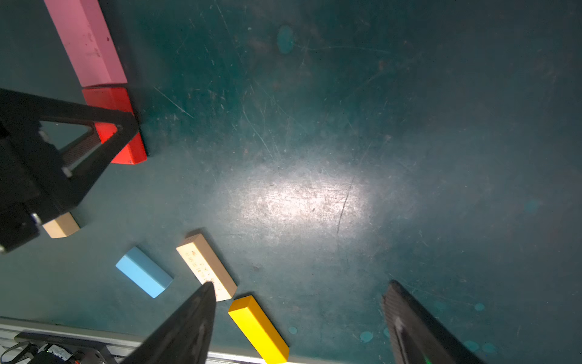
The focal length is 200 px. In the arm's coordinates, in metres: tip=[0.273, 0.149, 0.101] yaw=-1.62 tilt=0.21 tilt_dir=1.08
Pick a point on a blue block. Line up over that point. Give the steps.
Blue block: pixel (136, 266)
Spot straight below the gripper: (314, 200)
Offset right in the picture ≈ -0.201 m
Offset up in the picture ≈ -0.092 m
Picture right, in the arm's axes = (cos(yaw), sin(yaw)) = (cos(-1.62), sin(-1.62)) = (-0.049, -0.999)
Picture up, in the arm's axes = (-sin(yaw), cos(yaw)) = (0.999, -0.049)
Move = offset right × picture right + offset up × picture up = -0.201 × (-0.049, -0.999) + (-0.092) × (0.999, -0.049) = (-0.082, 0.205) m
Target = tip + move = (0.273, 0.149) + (-0.082, 0.205) = (0.191, 0.354) m
Length of the move = √((-0.082)² + 0.205²) = 0.221 m
Lined up before moving (within 0.02 m)? 0.221 ≥ 0.02, so no
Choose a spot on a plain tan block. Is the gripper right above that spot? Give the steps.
Plain tan block: pixel (197, 253)
Spot straight below the gripper: (314, 200)
Offset right in the picture ≈ -0.117 m
Offset up in the picture ≈ -0.062 m
Picture right, in the arm's axes = (cos(yaw), sin(yaw)) = (cos(-1.62), sin(-1.62)) = (-0.049, -0.999)
Picture up, in the arm's axes = (-sin(yaw), cos(yaw)) = (0.999, -0.049)
Move = offset right × picture right + offset up × picture up = -0.117 × (-0.049, -0.999) + (-0.062) × (0.999, -0.049) = (-0.056, 0.120) m
Target = tip + move = (0.273, 0.149) + (-0.056, 0.120) = (0.217, 0.269) m
Length of the move = √((-0.056)² + 0.120²) = 0.132 m
Lined up (within 0.02 m)? 0.132 ≥ 0.02, so no
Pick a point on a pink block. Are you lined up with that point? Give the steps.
Pink block: pixel (77, 15)
Spot straight below the gripper: (314, 200)
Offset right in the picture ≈ -0.170 m
Offset up in the picture ≈ 0.128 m
Picture right, in the arm's axes = (cos(yaw), sin(yaw)) = (cos(-1.62), sin(-1.62)) = (-0.049, -0.999)
Picture up, in the arm's axes = (-sin(yaw), cos(yaw)) = (0.999, -0.049)
Move = offset right × picture right + offset up × picture up = -0.170 × (-0.049, -0.999) + 0.128 × (0.999, -0.049) = (0.136, 0.164) m
Target = tip + move = (0.273, 0.149) + (0.136, 0.164) = (0.409, 0.313) m
Length of the move = √(0.136² + 0.164²) = 0.213 m
Lined up (within 0.02 m)? 0.213 ≥ 0.02, so no
